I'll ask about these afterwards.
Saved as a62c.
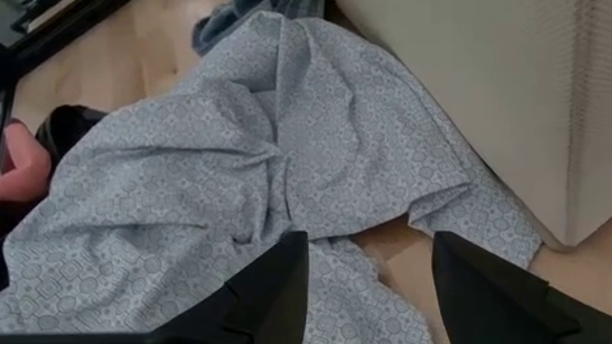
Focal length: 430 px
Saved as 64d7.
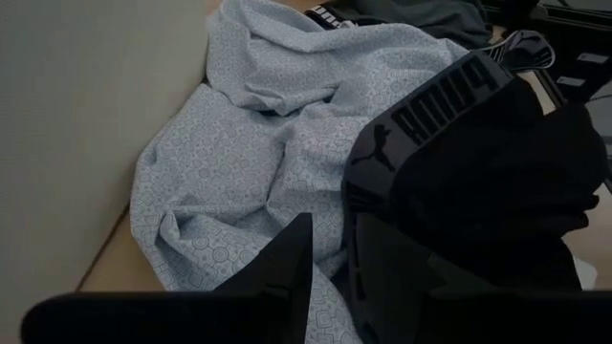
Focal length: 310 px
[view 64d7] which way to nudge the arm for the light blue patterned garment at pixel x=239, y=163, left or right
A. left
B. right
A.
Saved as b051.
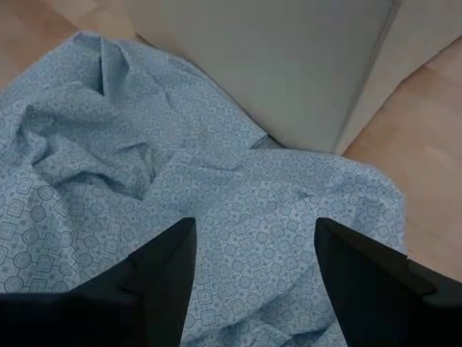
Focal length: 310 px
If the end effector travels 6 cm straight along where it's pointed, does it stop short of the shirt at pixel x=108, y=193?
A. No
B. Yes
B.
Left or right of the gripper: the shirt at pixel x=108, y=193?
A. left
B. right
A.
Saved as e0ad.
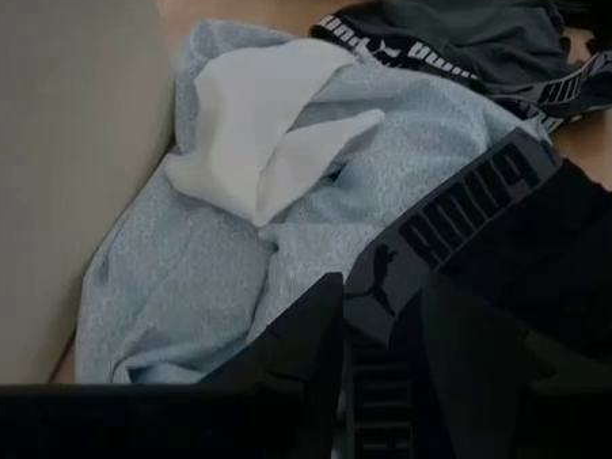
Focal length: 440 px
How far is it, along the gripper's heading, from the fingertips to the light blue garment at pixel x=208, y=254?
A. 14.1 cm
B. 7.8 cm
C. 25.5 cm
A.
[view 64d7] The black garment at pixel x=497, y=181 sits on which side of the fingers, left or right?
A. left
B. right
B.
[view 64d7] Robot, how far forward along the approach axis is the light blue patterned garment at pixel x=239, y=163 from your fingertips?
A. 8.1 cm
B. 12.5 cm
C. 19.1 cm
B.
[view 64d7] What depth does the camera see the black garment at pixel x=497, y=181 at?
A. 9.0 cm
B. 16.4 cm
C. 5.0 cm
B.
